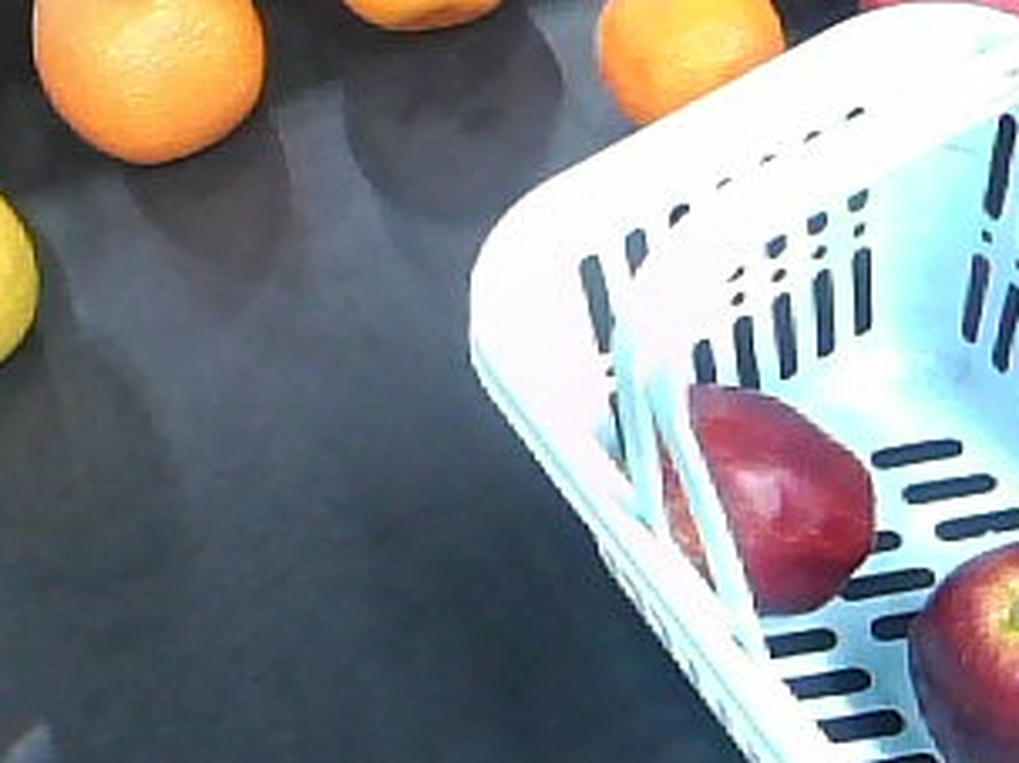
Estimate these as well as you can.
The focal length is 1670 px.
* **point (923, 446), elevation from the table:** 0.0 in
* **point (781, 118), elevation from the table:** 5.5 in
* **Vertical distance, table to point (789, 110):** 5.6 in
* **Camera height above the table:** 19.8 in
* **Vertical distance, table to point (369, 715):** 0.0 in
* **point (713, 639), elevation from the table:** 5.8 in
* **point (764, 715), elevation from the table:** 5.6 in
